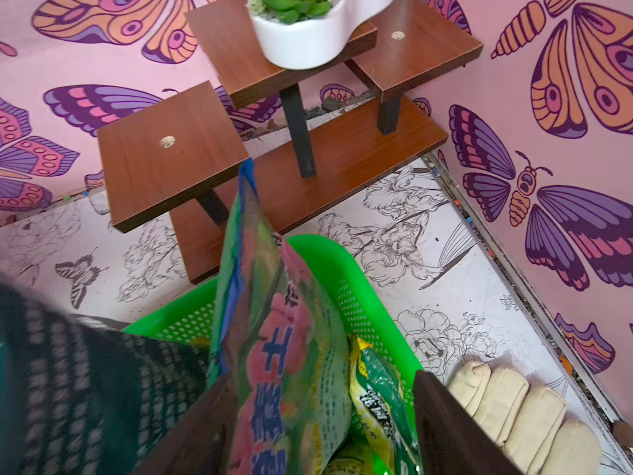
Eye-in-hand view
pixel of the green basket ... column 323, row 247
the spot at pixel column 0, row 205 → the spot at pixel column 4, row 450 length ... 67 cm
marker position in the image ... Not in view
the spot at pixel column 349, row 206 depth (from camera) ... 44 cm
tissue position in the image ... Not visible
